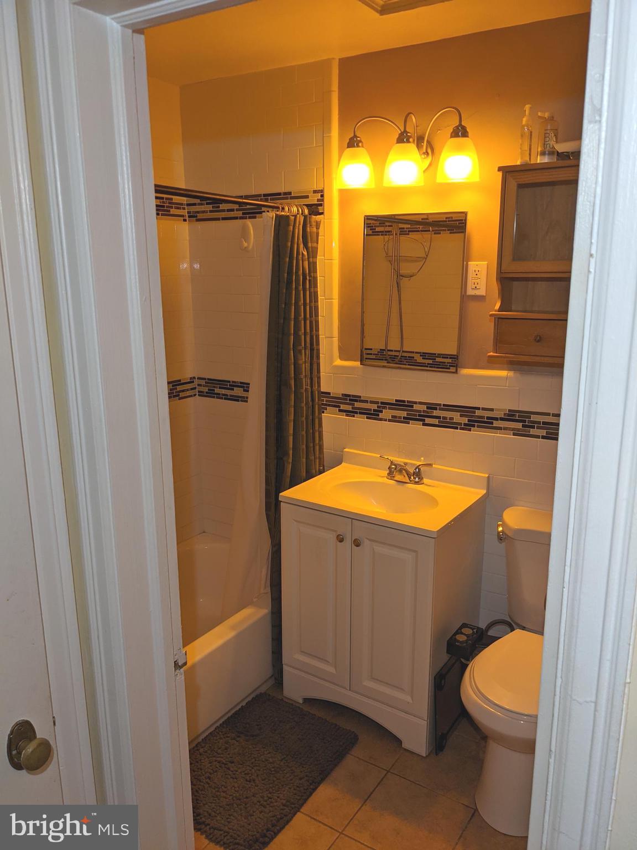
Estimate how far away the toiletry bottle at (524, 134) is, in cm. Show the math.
Endpoints: (527, 104), (524, 164)
True size ≈ 18.7 cm
Size in the image = sqrt((527 - 524)^2 + (164 - 104)^2) = 60 px
Focal length ≈ 660 px
Distance from the camera = focal length * true size / size in the image = 660 * 18.7 / 60 = 205.7 cm
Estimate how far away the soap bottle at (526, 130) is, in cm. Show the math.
Endpoints: (528, 104), (524, 164)
True size ≈ 18.8 cm
Size in the image = sqrt((528 - 524)^2 + (164 - 104)^2) = 60 px
Distance from the camera = focal length * true size / size in the image = 660 * 18.8 / 60 = 206.8 cm
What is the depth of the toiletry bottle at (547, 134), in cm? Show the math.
Endpoints: (548, 112), (547, 162)
True size ≈ 15.4 cm
Size in the image = sqrt((548 - 547)^2 + (162 - 112)^2) = 50 px
Distance from the camera = focal length * true size / size in the image = 660 * 15.4 / 50 = 203.3 cm
